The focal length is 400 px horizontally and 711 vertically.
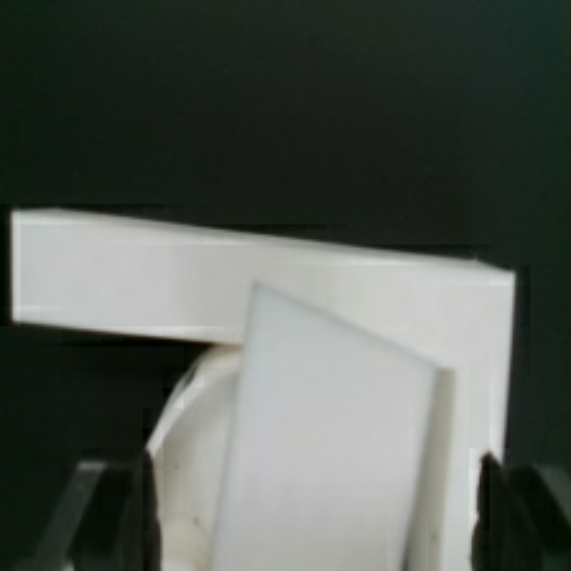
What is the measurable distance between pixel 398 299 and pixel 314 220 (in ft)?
0.13

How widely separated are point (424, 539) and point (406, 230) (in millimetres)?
70

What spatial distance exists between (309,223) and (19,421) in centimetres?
12.5

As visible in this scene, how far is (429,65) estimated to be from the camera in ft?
0.53

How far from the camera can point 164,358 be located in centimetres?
16.3

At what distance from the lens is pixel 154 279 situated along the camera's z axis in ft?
0.43

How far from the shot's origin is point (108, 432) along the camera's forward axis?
0.538ft

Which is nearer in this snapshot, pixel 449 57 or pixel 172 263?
pixel 172 263

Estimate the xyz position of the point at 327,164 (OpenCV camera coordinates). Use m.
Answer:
(0.015, -0.027, 0.163)

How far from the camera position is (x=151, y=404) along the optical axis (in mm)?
164

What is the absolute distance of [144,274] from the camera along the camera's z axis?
13.2cm

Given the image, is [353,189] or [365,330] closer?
[365,330]

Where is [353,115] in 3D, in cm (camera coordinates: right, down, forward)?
(2.5, -3.7, 16.2)

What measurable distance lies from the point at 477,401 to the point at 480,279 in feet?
0.08

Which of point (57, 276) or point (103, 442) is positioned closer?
point (57, 276)

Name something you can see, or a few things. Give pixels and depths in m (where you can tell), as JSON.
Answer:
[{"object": "seat", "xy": [184, 421]}, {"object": "leg", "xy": [327, 421]}, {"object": "long white block", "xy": [230, 276], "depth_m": 0.134}]

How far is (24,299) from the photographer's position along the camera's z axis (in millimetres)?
130

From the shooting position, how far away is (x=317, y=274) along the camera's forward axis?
0.14 meters
